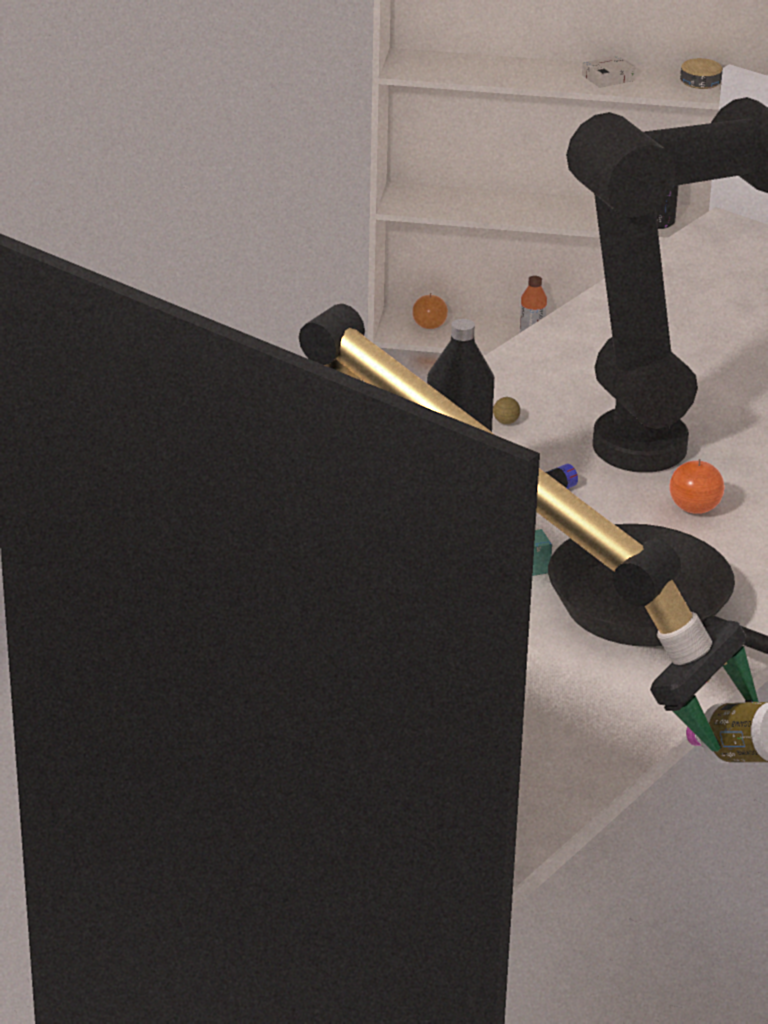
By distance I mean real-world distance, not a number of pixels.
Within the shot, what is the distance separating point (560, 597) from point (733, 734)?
1.348 ft

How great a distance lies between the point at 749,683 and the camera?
116.98 inches

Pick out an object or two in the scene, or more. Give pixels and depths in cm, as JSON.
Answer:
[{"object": "ball", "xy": [506, 410], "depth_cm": 368.1}]

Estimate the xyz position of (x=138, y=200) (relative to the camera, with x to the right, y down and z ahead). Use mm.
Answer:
(-591, -751, 6210)

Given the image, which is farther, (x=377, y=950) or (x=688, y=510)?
(x=688, y=510)

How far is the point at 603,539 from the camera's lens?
290.6 cm

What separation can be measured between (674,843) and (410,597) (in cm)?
166.7

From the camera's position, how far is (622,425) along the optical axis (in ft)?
11.84

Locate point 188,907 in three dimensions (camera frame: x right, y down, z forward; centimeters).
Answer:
(-24.3, 49.1, 320.3)

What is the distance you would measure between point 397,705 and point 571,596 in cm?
60.1

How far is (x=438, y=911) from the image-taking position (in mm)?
2898

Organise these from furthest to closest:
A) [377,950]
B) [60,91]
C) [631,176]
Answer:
[60,91] > [631,176] > [377,950]

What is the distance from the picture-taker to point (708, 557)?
3367mm

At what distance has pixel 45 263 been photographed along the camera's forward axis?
2844 mm

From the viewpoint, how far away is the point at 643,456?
3586 mm

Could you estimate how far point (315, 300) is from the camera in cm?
580.2

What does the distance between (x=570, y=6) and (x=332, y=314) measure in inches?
96.48
